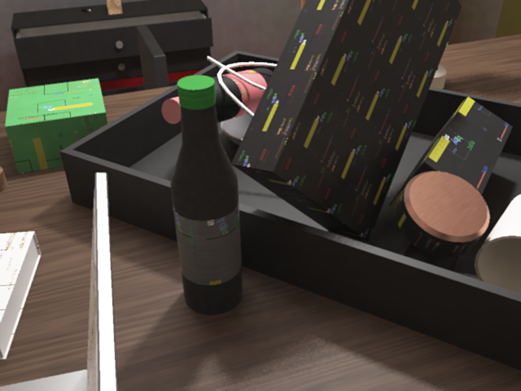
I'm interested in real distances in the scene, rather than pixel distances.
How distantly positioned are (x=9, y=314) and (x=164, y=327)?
0.482 feet

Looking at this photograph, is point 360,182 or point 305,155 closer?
point 305,155

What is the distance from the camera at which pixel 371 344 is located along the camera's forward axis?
0.526m

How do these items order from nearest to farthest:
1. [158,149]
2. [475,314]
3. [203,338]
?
1. [475,314]
2. [203,338]
3. [158,149]

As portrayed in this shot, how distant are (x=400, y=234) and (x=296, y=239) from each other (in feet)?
0.531

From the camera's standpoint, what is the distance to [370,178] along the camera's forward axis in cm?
61.1

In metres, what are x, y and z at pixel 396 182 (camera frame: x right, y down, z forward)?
(0.179, -0.017, 0.751)

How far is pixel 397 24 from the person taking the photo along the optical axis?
0.598 metres

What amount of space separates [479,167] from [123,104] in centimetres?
60.2

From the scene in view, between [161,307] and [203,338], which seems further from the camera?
[161,307]

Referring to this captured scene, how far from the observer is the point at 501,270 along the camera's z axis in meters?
0.589

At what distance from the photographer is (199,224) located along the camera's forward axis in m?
0.499

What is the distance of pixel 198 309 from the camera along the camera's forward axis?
0.561 m

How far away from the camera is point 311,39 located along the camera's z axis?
0.549 meters

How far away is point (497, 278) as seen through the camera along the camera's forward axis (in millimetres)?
580

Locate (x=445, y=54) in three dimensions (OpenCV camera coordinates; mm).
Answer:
(375, -284, 1153)

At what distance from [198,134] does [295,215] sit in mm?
256
